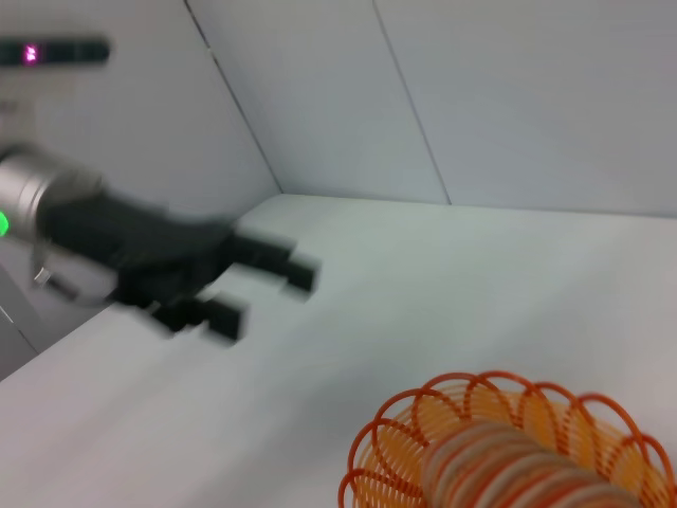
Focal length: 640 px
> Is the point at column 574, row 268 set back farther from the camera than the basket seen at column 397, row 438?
yes
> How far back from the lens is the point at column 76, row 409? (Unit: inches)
26in
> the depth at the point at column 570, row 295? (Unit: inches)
18in
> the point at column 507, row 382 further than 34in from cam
no
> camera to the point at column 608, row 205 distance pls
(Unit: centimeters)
54cm
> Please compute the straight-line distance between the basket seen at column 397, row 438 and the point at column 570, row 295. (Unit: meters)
0.19m
